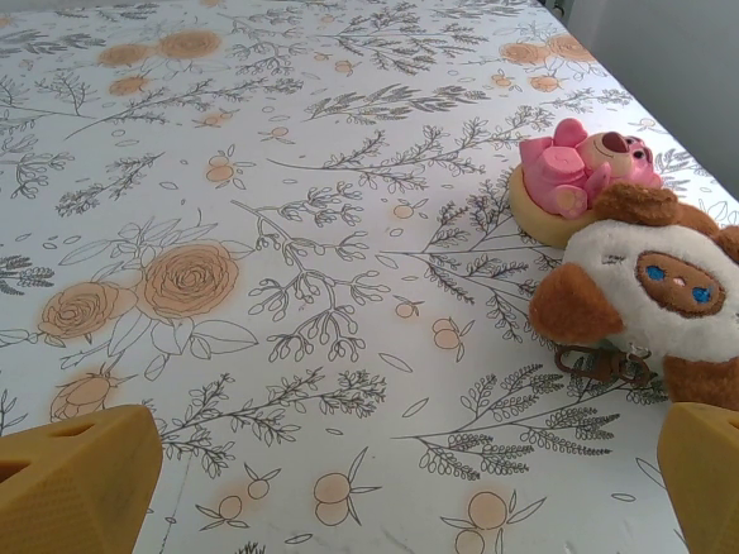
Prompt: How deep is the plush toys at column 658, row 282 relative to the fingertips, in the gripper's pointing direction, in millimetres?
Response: 77 mm

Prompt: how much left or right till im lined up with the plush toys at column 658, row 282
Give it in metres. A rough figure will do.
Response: right by 0.09 m

